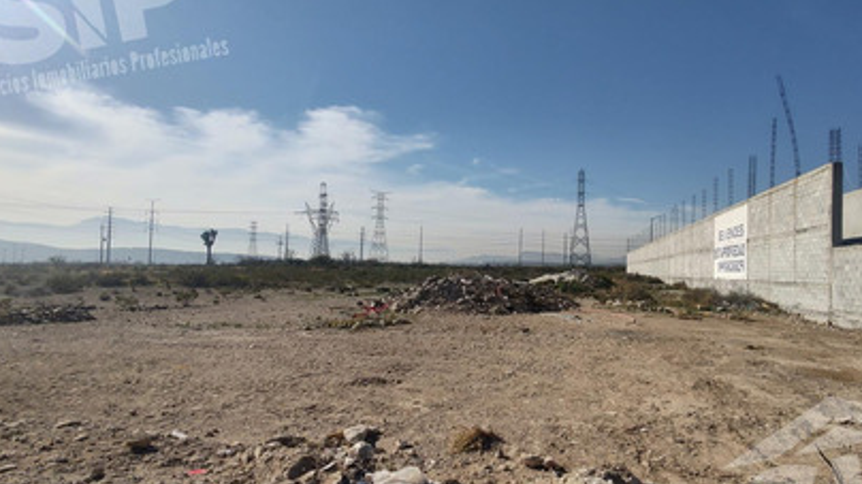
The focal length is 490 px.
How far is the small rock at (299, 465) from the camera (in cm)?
384.0
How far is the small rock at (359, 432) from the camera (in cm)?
480.1
